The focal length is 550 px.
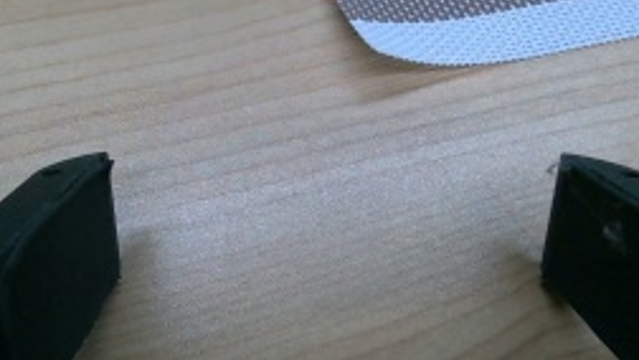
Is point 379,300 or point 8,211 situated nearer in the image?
point 8,211

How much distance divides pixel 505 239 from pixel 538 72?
1.66 inches

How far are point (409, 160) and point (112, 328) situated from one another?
0.065 metres

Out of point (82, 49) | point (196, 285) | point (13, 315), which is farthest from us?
point (82, 49)

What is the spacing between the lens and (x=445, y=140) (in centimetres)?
11.7

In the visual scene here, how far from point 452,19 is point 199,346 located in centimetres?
9.2

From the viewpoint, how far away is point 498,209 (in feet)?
0.366

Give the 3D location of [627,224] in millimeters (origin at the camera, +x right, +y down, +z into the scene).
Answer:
(41, 6, 77)

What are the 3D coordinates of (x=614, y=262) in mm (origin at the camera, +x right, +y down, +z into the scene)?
(40, 11, 79)

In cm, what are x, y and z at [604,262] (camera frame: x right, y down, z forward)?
(4.0, 1.2, 8.2)

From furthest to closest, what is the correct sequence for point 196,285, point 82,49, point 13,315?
point 82,49 → point 196,285 → point 13,315

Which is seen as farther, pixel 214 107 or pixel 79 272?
pixel 214 107

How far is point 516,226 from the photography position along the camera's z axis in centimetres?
11.0

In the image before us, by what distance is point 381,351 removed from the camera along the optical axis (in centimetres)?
9.8

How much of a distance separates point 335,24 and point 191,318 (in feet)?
0.243

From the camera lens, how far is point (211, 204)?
0.107m

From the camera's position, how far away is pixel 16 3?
4.94 inches

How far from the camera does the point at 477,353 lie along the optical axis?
10.0 centimetres

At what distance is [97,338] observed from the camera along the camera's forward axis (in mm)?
95

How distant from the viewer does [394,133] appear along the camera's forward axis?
117 mm

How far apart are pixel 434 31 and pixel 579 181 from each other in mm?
57

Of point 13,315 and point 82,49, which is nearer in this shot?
point 13,315

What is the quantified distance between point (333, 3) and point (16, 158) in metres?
0.079
